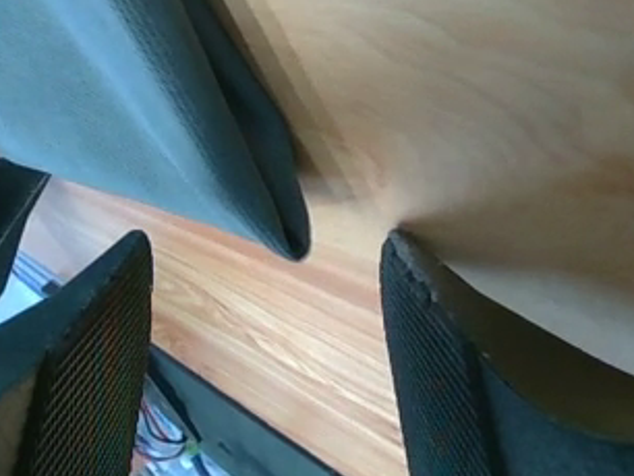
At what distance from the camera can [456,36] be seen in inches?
3.95

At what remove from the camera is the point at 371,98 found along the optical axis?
12.4 centimetres

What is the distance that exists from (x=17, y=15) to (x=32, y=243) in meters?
0.45

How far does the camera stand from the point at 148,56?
129mm

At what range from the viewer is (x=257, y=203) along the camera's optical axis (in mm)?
145

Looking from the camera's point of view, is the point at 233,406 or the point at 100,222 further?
the point at 233,406

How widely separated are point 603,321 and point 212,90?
7.2 centimetres

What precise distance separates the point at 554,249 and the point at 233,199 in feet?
0.19

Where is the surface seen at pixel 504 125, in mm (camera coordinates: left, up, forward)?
(-24, 15, 105)

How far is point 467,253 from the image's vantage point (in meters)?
0.14

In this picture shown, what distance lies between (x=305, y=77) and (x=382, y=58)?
23 mm

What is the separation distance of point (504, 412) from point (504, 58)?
0.04 metres

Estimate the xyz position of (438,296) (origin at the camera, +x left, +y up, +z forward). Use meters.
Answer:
(-0.016, -0.008, 0.113)

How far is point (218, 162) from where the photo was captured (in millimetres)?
140

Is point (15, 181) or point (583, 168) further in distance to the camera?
point (15, 181)

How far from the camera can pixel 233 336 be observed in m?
0.30

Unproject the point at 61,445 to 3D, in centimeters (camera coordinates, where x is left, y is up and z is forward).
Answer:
(2.8, -2.2, 8.8)

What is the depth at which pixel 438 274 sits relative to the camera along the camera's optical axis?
12.3cm

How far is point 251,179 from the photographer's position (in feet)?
0.47

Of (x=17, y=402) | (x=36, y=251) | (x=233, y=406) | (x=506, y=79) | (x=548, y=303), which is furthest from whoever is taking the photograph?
(x=36, y=251)

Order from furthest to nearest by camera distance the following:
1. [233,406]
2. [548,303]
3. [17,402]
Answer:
[233,406] > [548,303] > [17,402]

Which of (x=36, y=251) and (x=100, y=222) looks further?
(x=36, y=251)

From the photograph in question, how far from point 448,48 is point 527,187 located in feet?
0.07
